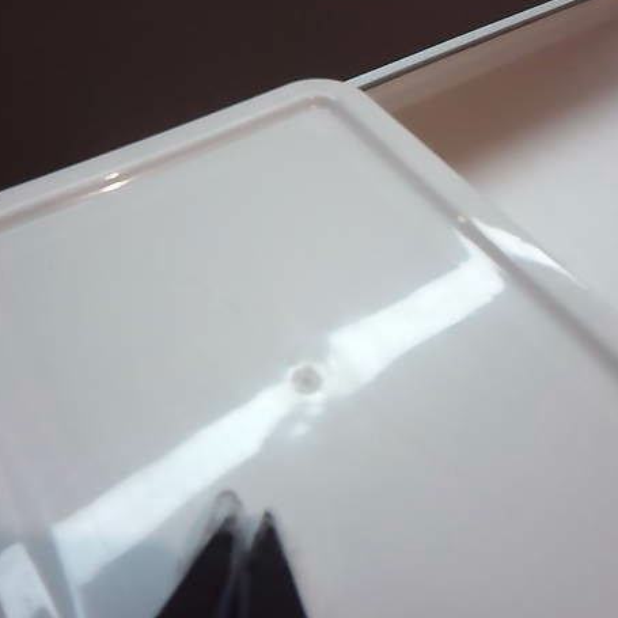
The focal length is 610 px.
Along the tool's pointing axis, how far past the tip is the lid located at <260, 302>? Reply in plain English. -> It's 4.3 cm.
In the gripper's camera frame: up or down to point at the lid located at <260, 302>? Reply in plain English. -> Direction: up.
